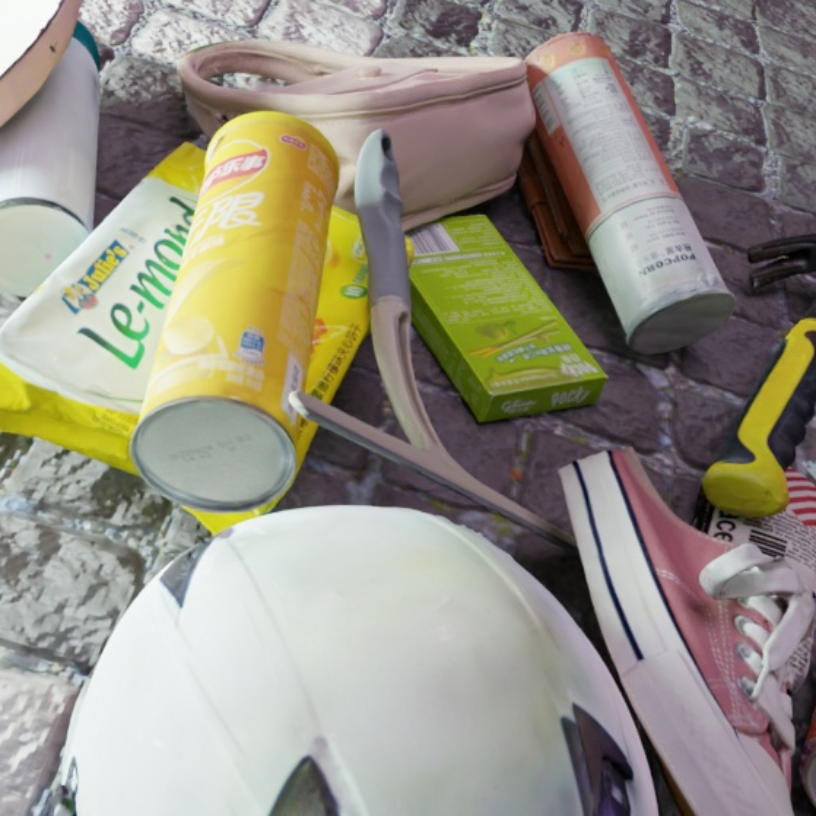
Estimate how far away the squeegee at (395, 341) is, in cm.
68.5
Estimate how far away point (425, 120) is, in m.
0.847
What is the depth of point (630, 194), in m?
0.836
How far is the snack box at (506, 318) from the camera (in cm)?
81.4
